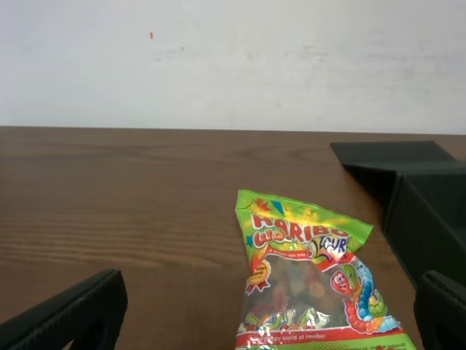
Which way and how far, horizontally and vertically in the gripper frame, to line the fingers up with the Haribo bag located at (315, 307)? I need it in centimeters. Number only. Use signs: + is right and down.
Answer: 4, 13
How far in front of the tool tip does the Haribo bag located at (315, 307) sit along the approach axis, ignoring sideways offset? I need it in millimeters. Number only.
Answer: 108
